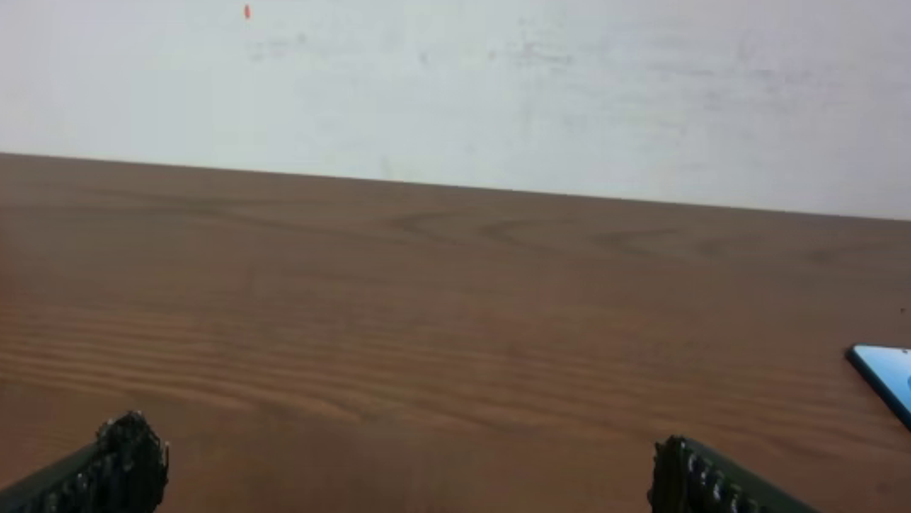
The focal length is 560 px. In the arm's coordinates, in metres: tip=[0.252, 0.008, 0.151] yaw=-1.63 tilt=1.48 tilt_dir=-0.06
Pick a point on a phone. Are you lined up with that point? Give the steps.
Phone: at (905, 372)
Where the gripper would land if lowered straight down: below the picture
Offset right in the picture ≈ 0.344 m
Offset up in the picture ≈ 0.216 m
Picture right, in the arm's axes = (cos(yaw), sin(yaw)) = (cos(-1.63), sin(-1.63)) = (-0.059, -0.998)
Picture up, in the arm's axes = (-sin(yaw), cos(yaw)) = (0.998, -0.059)
Move = offset right × picture right + offset up × picture up = 0.344 × (-0.059, -0.998) + 0.216 × (0.998, -0.059) = (0.195, -0.356) m
New position = tip + move = (0.252, 0.008) + (0.195, -0.356) = (0.447, -0.348) m
Length of the move = √(0.195² + (-0.356)²) = 0.406 m
Lined up (within 0.02 m)? 0.406 ≥ 0.02, so no
